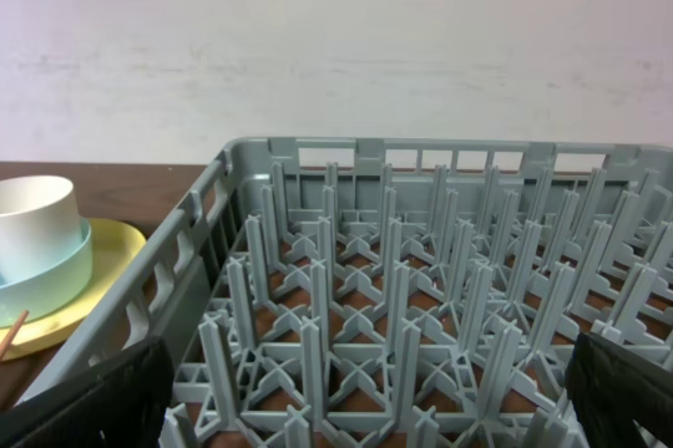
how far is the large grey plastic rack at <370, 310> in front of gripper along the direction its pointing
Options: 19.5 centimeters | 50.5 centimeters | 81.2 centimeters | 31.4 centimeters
19.5 centimeters
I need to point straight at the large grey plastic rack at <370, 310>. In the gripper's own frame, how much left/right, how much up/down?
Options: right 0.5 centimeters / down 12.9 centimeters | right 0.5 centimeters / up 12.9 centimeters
right 0.5 centimeters / down 12.9 centimeters
